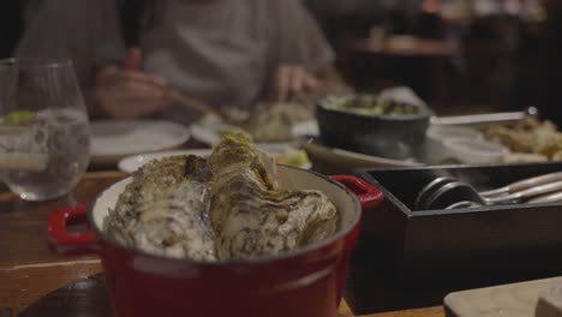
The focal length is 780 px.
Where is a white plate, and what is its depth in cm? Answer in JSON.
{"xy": [202, 153], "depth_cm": 97.2}
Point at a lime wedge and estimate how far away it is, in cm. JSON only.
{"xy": [293, 159], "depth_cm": 101.1}
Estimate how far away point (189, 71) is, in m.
1.774
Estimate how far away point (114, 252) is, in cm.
62.3
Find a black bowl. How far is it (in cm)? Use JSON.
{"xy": [372, 130], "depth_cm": 99.8}
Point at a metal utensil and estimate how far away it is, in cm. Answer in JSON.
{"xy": [485, 118], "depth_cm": 125.5}
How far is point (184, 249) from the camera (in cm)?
63.0
